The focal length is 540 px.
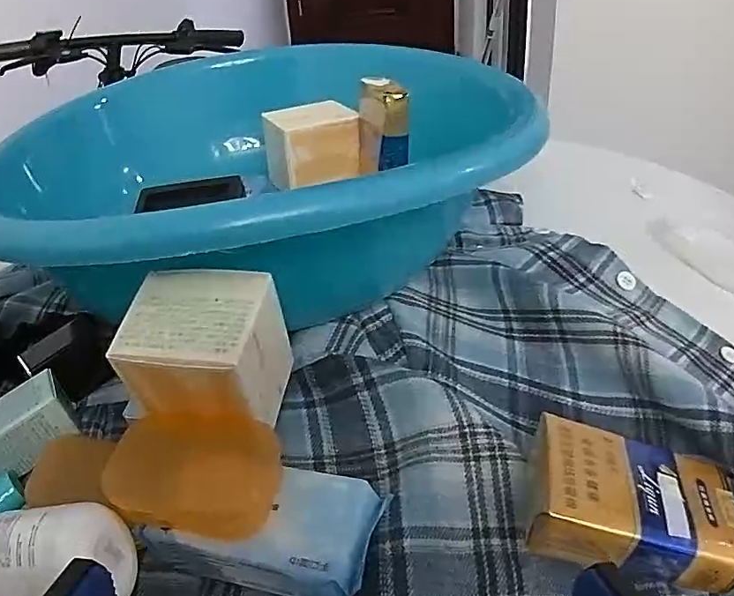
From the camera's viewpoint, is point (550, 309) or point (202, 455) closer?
point (202, 455)

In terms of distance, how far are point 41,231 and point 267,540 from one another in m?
0.138

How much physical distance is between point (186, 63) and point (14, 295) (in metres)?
0.239

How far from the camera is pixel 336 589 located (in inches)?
5.84

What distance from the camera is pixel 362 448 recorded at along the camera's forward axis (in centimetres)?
21.1

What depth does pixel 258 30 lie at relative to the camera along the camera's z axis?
303.3 cm

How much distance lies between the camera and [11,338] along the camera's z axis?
0.258m

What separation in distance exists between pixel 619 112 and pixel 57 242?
1.604 meters

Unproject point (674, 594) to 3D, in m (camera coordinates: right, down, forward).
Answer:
(0.107, 0.094, 0.142)

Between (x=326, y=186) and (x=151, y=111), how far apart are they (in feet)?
0.958

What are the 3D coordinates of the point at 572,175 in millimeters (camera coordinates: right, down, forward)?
(173, -110, 434)

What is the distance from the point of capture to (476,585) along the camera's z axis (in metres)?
0.162

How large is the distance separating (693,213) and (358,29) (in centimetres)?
394.2

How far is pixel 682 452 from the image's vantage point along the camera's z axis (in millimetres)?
193

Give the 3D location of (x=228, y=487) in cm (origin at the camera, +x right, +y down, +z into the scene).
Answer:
(-4.4, 5.9, 15.9)

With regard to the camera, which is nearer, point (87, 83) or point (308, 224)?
point (308, 224)

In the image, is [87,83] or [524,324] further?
[87,83]

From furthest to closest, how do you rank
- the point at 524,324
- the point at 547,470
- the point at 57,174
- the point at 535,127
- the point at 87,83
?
the point at 87,83, the point at 57,174, the point at 524,324, the point at 535,127, the point at 547,470

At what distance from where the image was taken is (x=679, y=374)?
0.202 meters

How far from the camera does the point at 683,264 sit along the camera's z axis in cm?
33.1

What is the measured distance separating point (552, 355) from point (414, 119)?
208 millimetres

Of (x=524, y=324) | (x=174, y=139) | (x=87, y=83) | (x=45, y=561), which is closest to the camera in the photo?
(x=45, y=561)

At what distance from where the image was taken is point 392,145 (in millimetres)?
329
